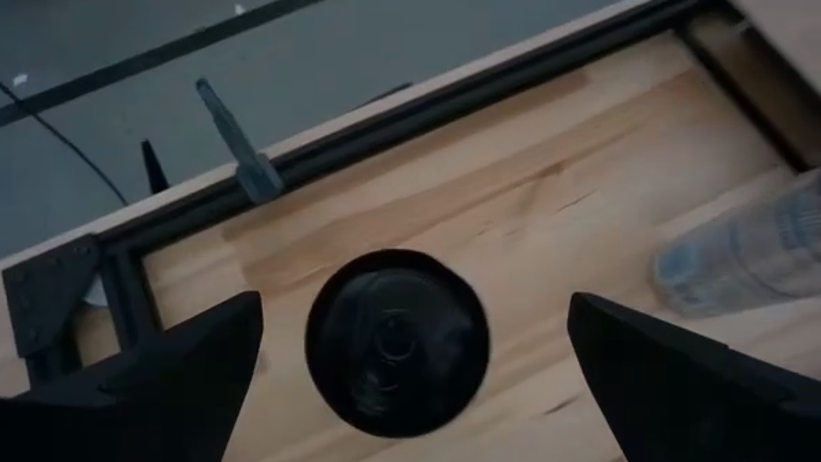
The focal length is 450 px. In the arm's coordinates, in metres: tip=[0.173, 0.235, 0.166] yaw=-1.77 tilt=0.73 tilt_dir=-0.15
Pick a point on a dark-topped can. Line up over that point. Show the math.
Dark-topped can: at (395, 341)
Where the gripper would land: (423, 328)
Error right in the image: about -0.007 m
Error up in the image: about -0.004 m
Image right, in the arm's axes = (cos(yaw), sin(yaw)) = (cos(-1.77), sin(-1.77)) = (-0.198, -0.980)
Image up, in the arm's axes = (-sin(yaw), cos(yaw)) = (0.980, -0.198)
Move = error right * image right + error up * image up = -0.007 * (-0.198, -0.980) + (-0.004) * (0.980, -0.198) = (-0.003, 0.008) m
Target = tip + move = (0.173, 0.235) + (-0.003, 0.008) = (0.170, 0.243) m
Length of the move = sqrt((-0.003)^2 + 0.008^2) = 0.009 m
Lined up already (within 0.02 m)? 0.009 < 0.02, so yes
